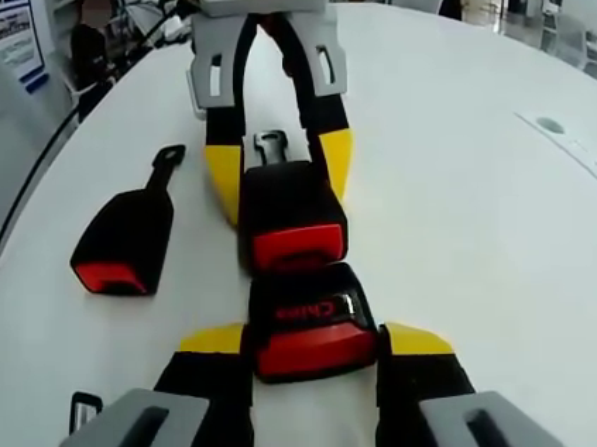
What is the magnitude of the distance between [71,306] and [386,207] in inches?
8.34

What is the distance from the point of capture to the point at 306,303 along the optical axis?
4.42 inches

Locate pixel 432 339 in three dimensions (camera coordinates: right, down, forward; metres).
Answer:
(0.045, 0.040, 0.089)

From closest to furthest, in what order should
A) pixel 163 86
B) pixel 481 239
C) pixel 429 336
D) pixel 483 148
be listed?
pixel 429 336 → pixel 481 239 → pixel 483 148 → pixel 163 86

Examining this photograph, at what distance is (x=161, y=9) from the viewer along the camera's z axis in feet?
2.988

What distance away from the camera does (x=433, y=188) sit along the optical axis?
7.60 inches

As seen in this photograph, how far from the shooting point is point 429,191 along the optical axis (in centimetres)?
19.2

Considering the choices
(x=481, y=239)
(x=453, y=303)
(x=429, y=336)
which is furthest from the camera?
(x=481, y=239)

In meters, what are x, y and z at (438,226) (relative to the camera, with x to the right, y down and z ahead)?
(0.085, 0.003, 0.168)

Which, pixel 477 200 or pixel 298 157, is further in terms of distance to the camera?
pixel 298 157

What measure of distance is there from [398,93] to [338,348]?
1.023 ft

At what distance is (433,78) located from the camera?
35.8 cm

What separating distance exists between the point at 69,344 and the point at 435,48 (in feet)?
2.261

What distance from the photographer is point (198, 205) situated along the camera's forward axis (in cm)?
20.1

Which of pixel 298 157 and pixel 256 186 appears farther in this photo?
pixel 298 157

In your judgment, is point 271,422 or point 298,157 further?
point 298,157

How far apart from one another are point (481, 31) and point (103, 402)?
1180 millimetres

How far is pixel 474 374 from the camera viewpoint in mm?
104

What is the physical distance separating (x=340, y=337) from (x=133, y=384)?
10.1 cm

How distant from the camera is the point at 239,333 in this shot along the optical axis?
99 mm

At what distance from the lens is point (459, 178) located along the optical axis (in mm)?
198

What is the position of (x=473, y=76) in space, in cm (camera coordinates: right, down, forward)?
(27.3, -22.3, 36.5)

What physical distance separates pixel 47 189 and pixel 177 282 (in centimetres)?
23.7
